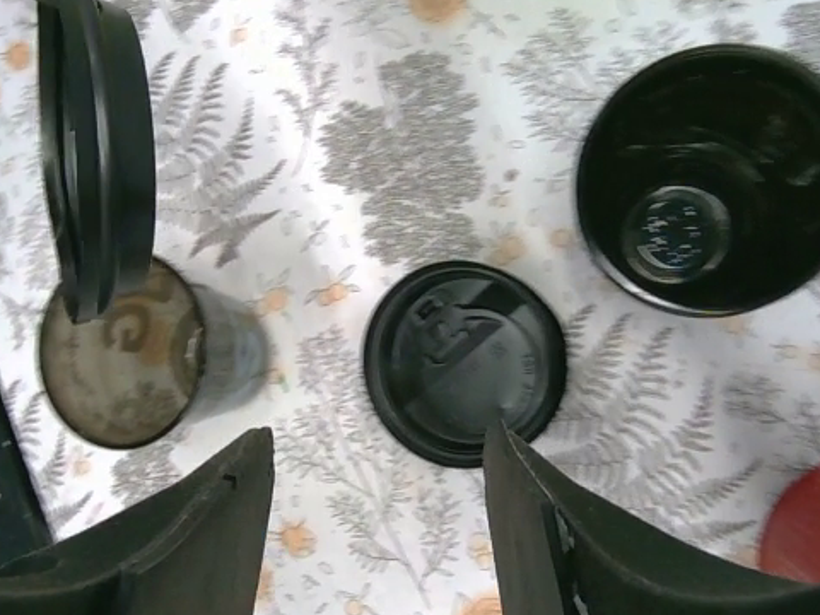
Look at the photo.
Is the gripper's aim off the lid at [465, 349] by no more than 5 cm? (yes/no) No.
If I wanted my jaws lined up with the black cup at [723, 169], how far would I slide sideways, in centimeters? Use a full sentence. The lateral shift required before the jaws line up with the black cup at [723, 169] is 14.8 cm to the right.
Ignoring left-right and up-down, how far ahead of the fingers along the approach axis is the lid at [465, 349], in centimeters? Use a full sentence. The fingertips would come level with the lid at [465, 349] after a forward move of 11.9 cm.
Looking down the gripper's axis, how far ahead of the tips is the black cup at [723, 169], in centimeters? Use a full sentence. In the gripper's forward direction, the gap from the tips to the black cup at [723, 169] measures 16.9 cm.
